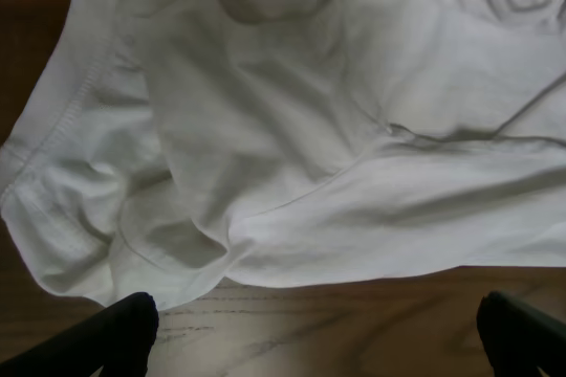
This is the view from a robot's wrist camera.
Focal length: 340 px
<question>What forward distance along the gripper's pointing direction separates the fingertips from the white cloth at (327, 141)? In m, please. A rough figure will do. Reply in plain English.</question>
<answer>0.15 meters from the fingertips.</answer>
